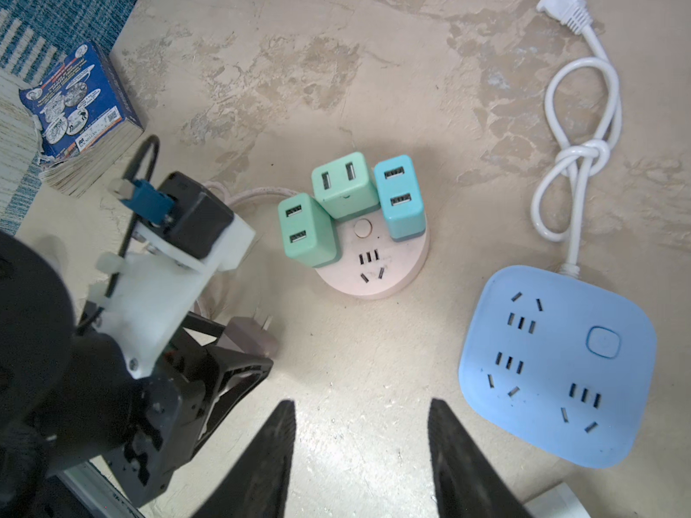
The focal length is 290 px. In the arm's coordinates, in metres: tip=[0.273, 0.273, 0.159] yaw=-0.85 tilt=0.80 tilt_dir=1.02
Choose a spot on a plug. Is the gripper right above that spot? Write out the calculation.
Plug: at (397, 184)
Going straight down, the gripper lands at: (413, 377)
Gap right in the picture ~ 0.006 m (as if seen from straight overhead; perspective puts the point's pixel left of the landing spot)
Gap up in the picture ~ 0.113 m
Picture right, in the arm's axes = (cos(yaw), sin(yaw)) = (cos(-0.85), sin(-0.85)) = (0.660, -0.751)
Picture up, in the arm's axes = (-sin(yaw), cos(yaw)) = (0.751, 0.660)
Move = gap right * picture right + gap up * picture up = 0.006 * (0.660, -0.751) + 0.113 * (0.751, 0.660) = (0.089, 0.070) m
Target = tip + move = (0.273, 0.273) + (0.089, 0.070) = (0.362, 0.343) m
Distance to move = sqrt(0.089**2 + 0.070**2) = 0.113 m
Lined up (within 0.02 m)? 0.113 >= 0.02, so no
